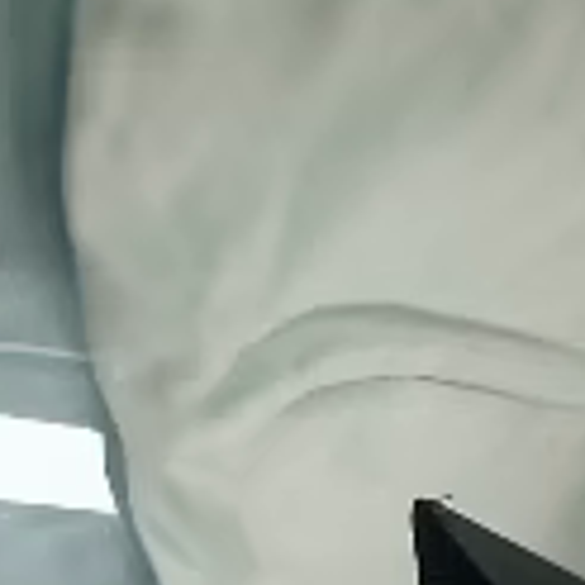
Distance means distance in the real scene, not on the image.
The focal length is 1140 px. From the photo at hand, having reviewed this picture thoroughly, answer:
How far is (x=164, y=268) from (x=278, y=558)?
0.314 ft

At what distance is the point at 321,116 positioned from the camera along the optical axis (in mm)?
220

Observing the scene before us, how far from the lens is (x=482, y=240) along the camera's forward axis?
257 mm

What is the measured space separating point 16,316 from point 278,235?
0.054 metres

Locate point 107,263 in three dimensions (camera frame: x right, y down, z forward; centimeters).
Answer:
(-3.4, -0.5, 21.0)

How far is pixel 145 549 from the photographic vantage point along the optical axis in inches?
10.06

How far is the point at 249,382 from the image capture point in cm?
24.2

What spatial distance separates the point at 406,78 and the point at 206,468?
0.302ft

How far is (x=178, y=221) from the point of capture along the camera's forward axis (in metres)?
0.214

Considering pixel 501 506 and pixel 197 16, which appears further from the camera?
pixel 501 506

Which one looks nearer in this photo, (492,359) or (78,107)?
(78,107)

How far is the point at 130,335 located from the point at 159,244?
20 mm

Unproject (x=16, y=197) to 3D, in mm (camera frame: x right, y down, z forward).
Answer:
(-48, -17, 196)

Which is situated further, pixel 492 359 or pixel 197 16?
pixel 492 359

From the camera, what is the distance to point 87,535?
24.4 cm

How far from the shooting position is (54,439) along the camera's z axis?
22.7 centimetres

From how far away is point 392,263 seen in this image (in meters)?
0.247

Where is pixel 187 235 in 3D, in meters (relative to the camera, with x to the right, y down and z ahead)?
(-0.020, -0.011, 0.216)

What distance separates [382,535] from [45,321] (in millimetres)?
123

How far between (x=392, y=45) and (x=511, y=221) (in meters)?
0.058

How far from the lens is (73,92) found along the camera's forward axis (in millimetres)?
192
